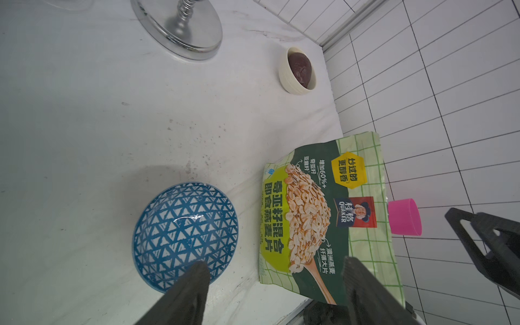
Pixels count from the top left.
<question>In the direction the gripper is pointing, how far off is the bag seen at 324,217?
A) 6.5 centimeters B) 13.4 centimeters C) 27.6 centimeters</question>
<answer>B) 13.4 centimeters</answer>
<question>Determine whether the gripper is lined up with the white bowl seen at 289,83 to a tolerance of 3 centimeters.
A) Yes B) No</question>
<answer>B) No</answer>
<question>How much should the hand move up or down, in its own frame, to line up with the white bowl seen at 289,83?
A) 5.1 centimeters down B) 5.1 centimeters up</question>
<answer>B) 5.1 centimeters up</answer>
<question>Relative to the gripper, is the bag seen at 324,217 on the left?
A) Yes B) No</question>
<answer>B) No</answer>
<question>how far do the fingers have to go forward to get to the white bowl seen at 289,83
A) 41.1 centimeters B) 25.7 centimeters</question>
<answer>A) 41.1 centimeters</answer>
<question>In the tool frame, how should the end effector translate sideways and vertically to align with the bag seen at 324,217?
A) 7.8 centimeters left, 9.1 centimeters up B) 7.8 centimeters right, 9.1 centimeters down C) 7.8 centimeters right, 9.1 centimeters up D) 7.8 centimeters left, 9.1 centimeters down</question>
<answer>B) 7.8 centimeters right, 9.1 centimeters down</answer>
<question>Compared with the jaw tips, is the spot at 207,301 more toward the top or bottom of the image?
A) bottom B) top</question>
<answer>A) bottom</answer>
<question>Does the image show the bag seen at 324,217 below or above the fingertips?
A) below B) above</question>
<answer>B) above</answer>
